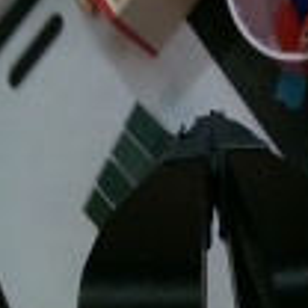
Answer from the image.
Taking the spot at pixel column 182, row 291 as the reference, the spot at pixel column 220, row 146 is farther away by 4.2cm.
In this image, the depth of the spot at pixel column 191, row 173 is roughly 10.5cm.
The distance separating the spot at pixel column 191, row 173 and the spot at pixel column 226, row 268 is roughly 30.9cm.
When the spot at pixel column 264, row 262 and the spot at pixel column 226, row 268 are compared by camera distance, the farther is the spot at pixel column 226, row 268.
The direct distance between the spot at pixel column 262, row 273 and the spot at pixel column 264, row 262 works out to 0.4cm.
Measured in 3D, the distance from the spot at pixel column 220, row 146 to the spot at pixel column 182, row 291 is 4.7cm.
The spot at pixel column 102, row 247 has a depth from the camera of 8.3cm.
